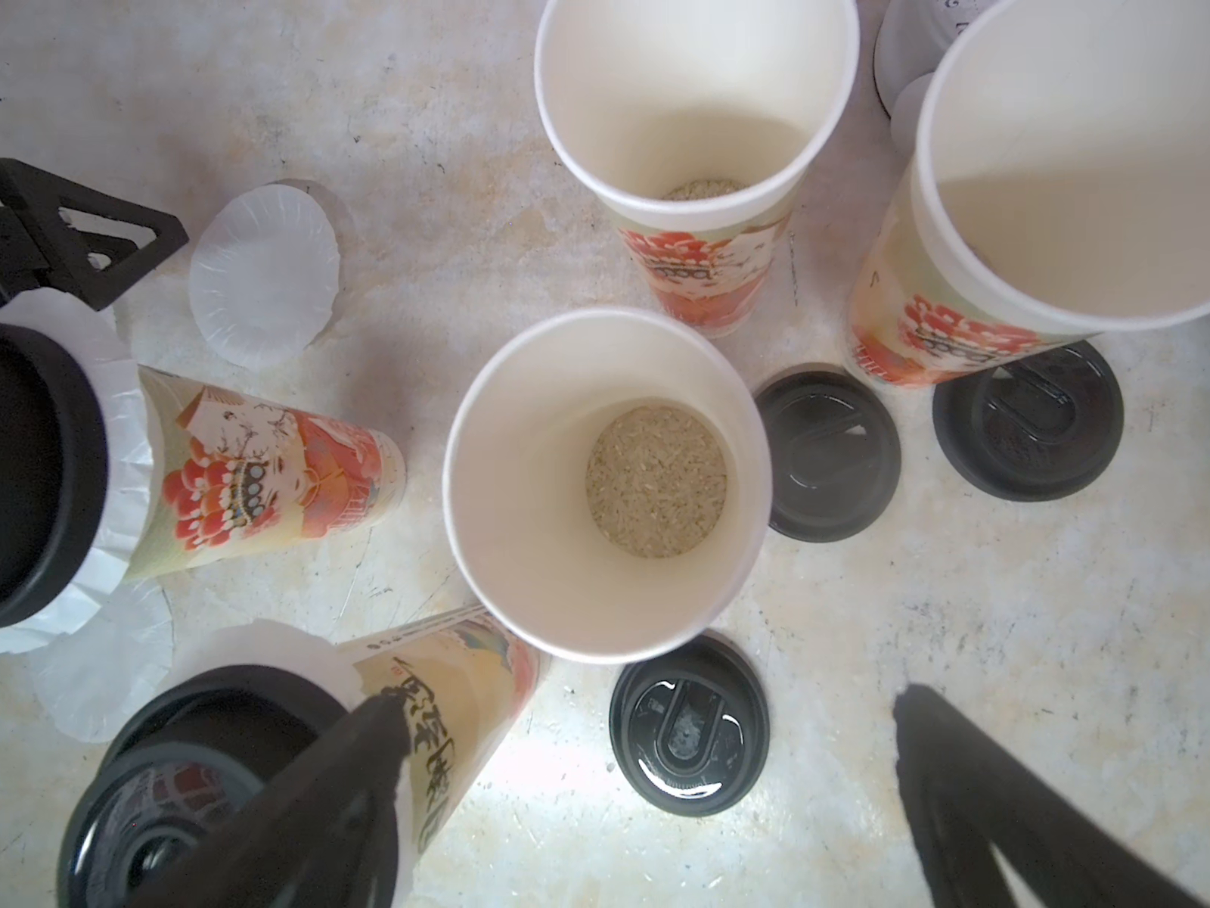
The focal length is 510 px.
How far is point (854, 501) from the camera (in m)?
0.271
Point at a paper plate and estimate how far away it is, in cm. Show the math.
Pixel: (263, 266)
Opposite edges: (206, 340), (324, 214)
Size in pixels = sqrt((324 - 206)^2 + (340 - 214)^2) = 173 px
Actual size ≈ 11.7 cm
Distance from the camera = focal length * actual size / size in pixels = 510 * 11.7 / 173 = 34.5 cm
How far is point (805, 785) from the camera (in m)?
0.281
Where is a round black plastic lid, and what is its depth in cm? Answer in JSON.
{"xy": [833, 440], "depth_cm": 27.6}
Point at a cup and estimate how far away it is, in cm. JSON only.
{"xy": [1105, 92], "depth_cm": 13.5}
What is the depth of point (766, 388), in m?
0.296
